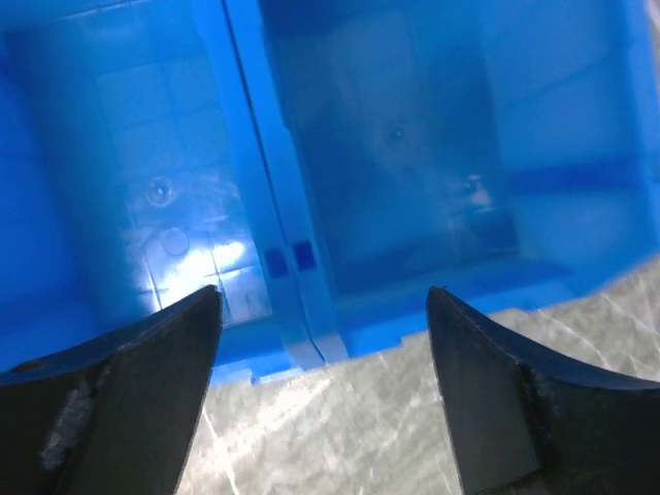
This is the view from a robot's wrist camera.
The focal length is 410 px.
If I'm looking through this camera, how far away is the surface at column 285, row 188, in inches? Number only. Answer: 5.7
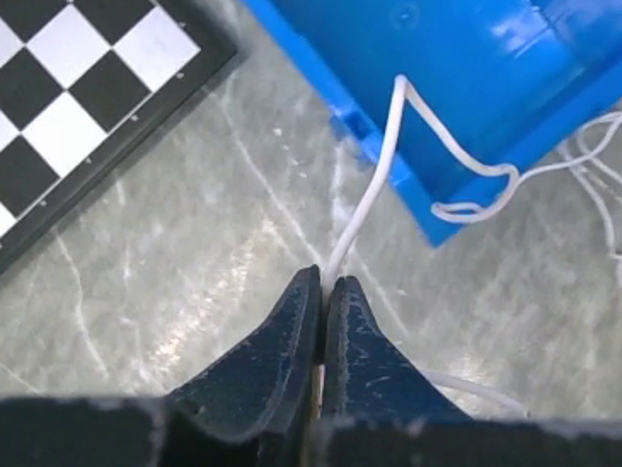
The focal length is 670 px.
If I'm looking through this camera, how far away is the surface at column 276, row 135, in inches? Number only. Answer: 15.7
